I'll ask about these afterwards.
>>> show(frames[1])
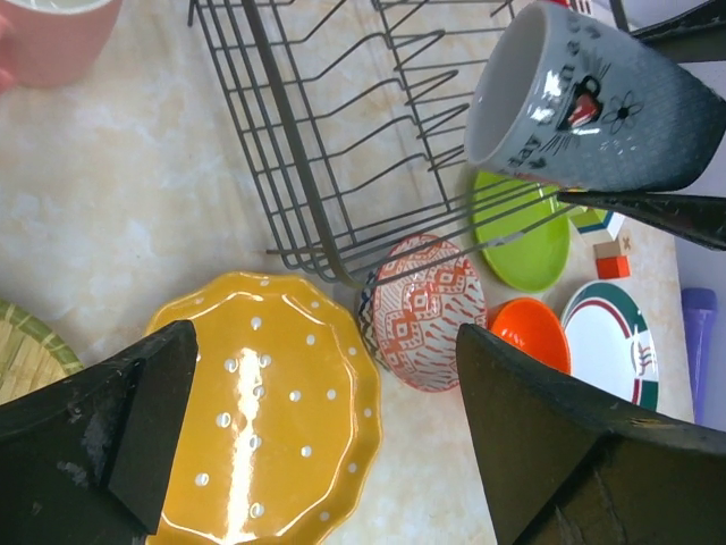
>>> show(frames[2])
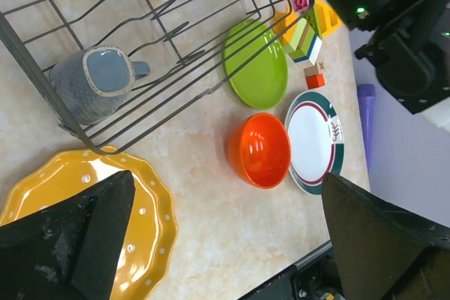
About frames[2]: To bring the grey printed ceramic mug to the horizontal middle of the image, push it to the right.
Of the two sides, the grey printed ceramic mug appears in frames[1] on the right.
